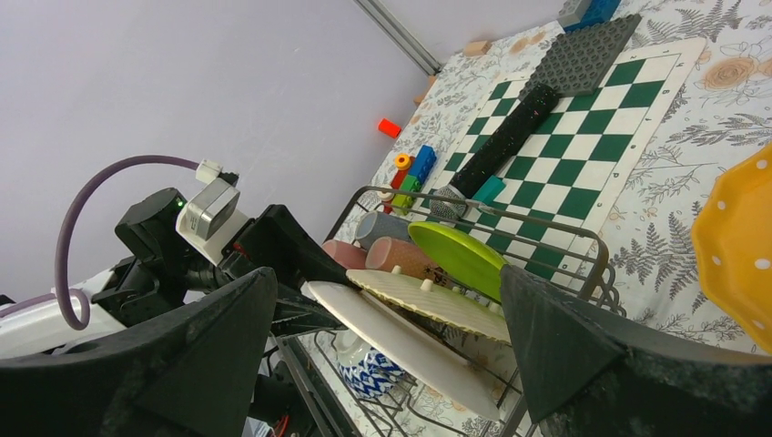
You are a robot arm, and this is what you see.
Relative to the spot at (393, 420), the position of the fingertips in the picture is higher.
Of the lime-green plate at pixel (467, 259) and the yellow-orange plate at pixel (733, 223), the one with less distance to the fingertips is the lime-green plate.
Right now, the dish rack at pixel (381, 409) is 38.9 cm from the gripper tips.
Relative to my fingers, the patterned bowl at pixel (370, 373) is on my left.
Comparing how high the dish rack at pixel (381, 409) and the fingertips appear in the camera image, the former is lower.
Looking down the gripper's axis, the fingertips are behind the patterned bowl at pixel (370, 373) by 7.3 cm.
